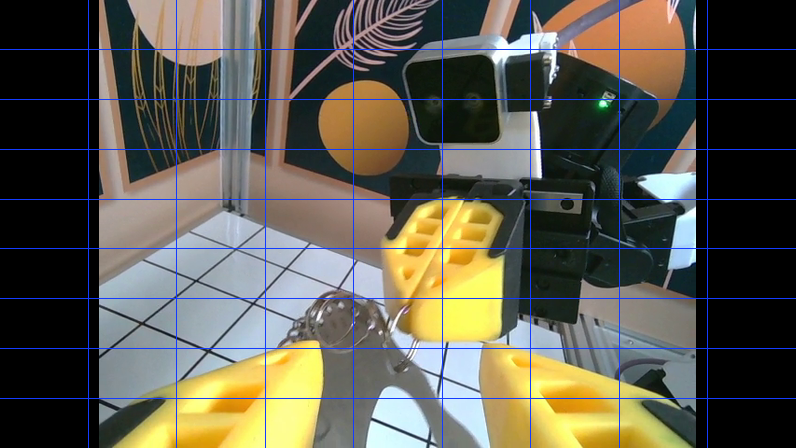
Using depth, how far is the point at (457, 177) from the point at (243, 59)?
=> 0.64 meters
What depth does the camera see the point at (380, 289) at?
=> The point at (380, 289) sits about 0.66 meters away.
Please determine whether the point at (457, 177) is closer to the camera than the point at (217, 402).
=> no
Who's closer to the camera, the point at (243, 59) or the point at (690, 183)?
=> The point at (690, 183) is the nearer one.
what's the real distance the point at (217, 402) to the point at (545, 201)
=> Just about 0.16 meters.
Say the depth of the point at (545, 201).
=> Its depth is about 0.18 meters.
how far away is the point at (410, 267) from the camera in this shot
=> Roughly 0.14 meters.
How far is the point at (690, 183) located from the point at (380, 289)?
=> ~0.48 meters
